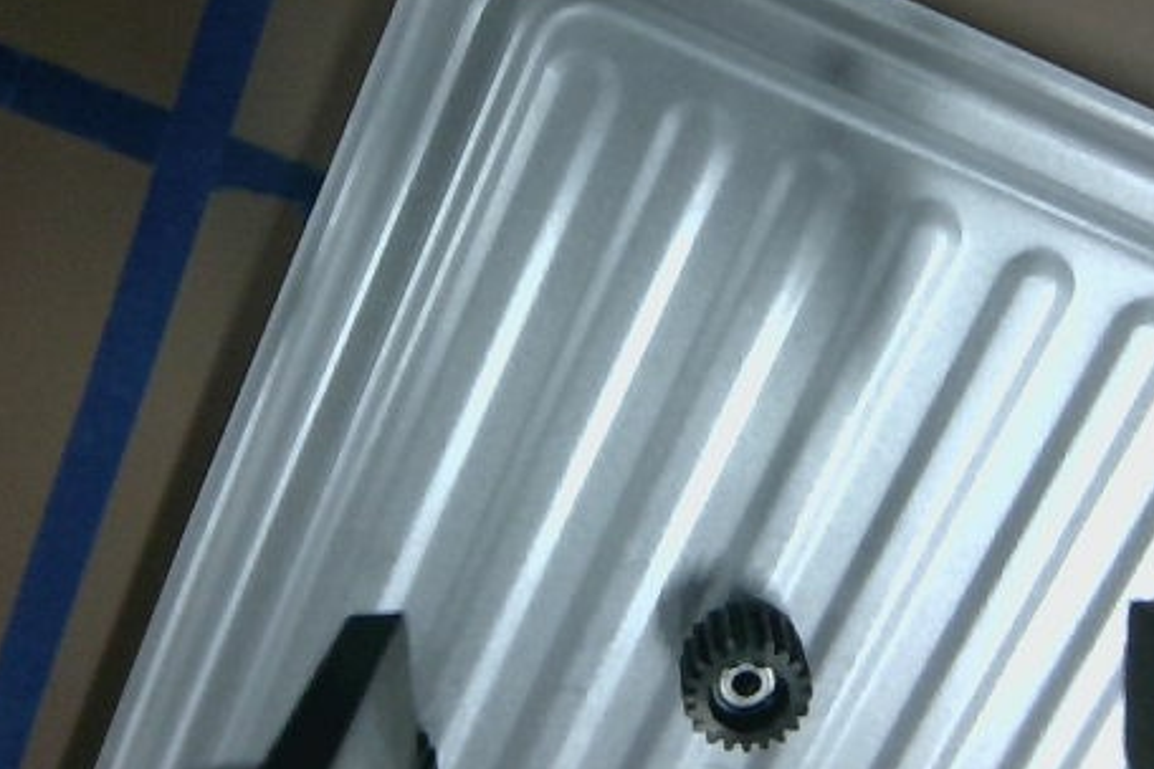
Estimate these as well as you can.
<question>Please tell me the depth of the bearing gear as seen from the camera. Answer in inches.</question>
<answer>7.7</answer>
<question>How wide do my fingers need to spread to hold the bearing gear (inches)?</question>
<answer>0.9</answer>
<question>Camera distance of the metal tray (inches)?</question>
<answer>7.6</answer>
